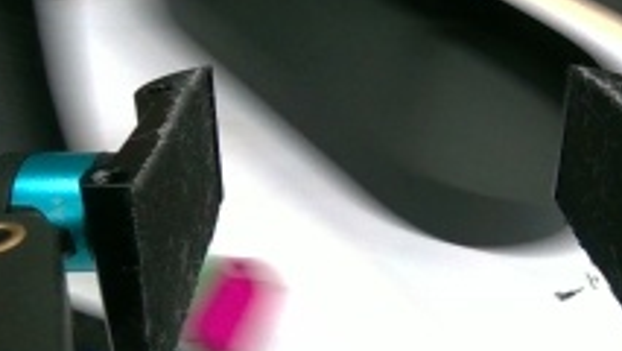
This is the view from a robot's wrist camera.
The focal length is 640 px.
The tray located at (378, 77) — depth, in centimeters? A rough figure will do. 33 centimeters.
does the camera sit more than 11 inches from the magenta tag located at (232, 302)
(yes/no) No.
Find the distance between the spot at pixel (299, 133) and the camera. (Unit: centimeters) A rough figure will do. 28 centimeters.
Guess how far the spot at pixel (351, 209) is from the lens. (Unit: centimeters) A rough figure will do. 26 centimeters.
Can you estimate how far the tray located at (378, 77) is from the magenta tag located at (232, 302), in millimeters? 164 millimeters.
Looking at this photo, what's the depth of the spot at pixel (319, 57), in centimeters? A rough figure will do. 34 centimeters.
